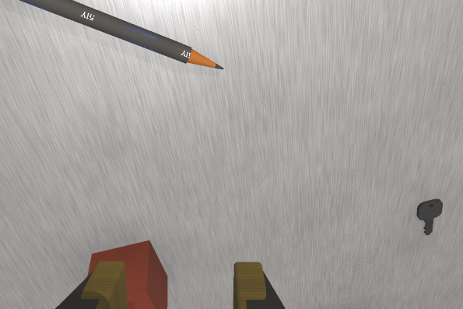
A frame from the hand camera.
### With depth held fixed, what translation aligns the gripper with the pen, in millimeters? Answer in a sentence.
Adjust 55 mm to the left and 77 mm up.

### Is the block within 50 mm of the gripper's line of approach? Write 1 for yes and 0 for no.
0

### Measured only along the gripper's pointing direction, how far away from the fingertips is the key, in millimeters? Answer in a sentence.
The key is 216 mm ahead.

